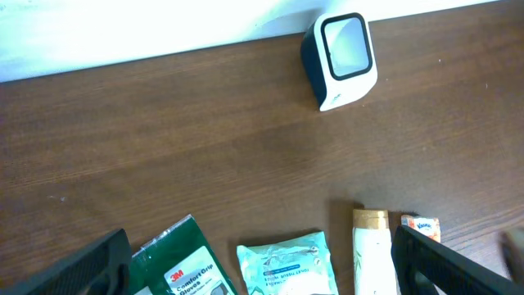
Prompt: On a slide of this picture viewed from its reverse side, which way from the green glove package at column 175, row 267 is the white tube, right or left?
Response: left

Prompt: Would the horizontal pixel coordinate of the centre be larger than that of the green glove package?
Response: yes

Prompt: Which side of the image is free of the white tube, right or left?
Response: left

